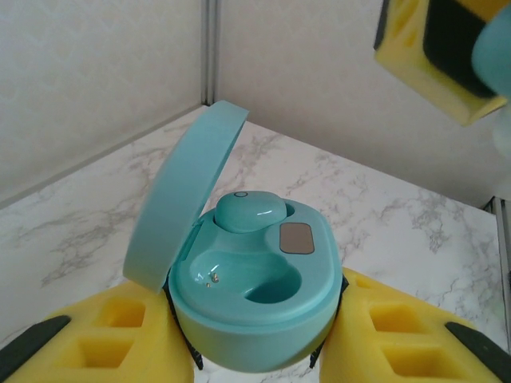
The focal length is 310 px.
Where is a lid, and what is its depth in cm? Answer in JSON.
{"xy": [188, 207], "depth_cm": 5.8}
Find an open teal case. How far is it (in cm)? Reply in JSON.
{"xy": [255, 315], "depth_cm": 5.6}
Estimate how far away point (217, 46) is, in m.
0.81
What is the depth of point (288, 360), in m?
0.06
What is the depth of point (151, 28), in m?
0.63
